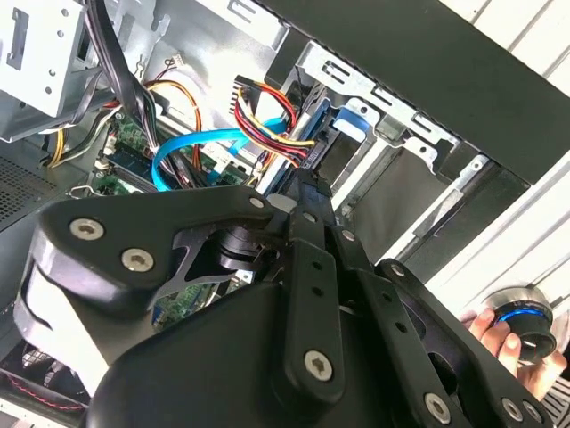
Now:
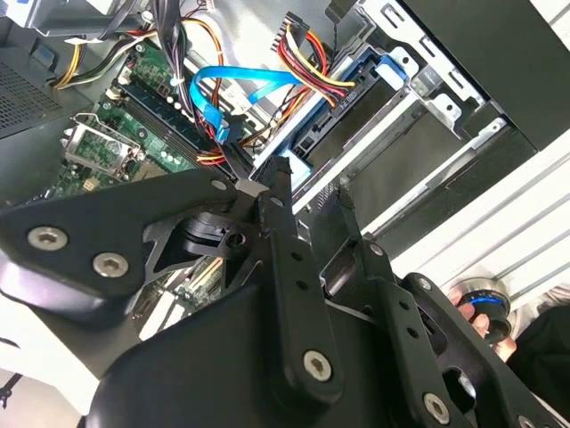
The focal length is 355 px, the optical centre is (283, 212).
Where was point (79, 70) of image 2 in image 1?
[69, 145]
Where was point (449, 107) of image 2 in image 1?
[422, 149]
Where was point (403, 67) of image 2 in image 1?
[362, 117]
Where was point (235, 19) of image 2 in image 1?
[206, 70]
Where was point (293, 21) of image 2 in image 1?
[243, 85]
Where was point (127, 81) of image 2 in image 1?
[112, 151]
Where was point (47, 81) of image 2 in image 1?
[41, 162]
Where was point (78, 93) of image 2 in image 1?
[72, 166]
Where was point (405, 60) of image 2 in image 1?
[363, 109]
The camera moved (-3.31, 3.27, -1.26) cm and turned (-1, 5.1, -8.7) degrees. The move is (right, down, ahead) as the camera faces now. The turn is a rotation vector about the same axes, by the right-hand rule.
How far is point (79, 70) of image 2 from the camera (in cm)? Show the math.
Same point in image 1: (69, 145)
Lens distortion: small
With the camera's turn undone = (69, 145) rotated by (1, -5.1, 8.7) degrees = (37, 98)
Shift in x = 37 - 79 = -42 px
Pixels from centre = 37 - 283 = -246 px
Depth = (focal length * move right - pixels from centre * move ahead) / shift = (355 * (-3.31) - (-246) * (-1.26)) / (-42) = (-1175.05 - 309.96) / (-42) = -1485.01 / (-42) = 35.4 cm
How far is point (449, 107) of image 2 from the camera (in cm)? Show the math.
Same point in image 1: (422, 149)
Lens distortion: small
With the camera's turn undone = (422, 149) rotated by (1, -5.1, 8.7) degrees = (395, 163)
Shift in y = 163 - 107 = 56 px
Pixels from centre = 163 - 212 = -49 px
Depth = (focal length * move down - pixels from centre * move ahead) / shift = (355 * 3.27 - (-49) * (-1.26)) / 56 = (1160.85 - 61.74) / 56 = 1099.11 / 56 = 19.6 cm
